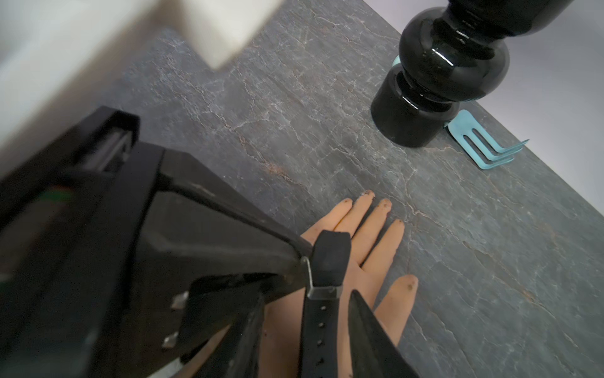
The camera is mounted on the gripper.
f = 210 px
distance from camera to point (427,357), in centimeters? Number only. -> 16.1
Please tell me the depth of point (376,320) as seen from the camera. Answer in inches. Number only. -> 2.9
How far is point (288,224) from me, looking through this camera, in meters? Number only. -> 0.187
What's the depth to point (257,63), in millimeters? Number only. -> 282
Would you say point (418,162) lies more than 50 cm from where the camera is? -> No
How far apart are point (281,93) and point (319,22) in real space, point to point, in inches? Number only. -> 7.5
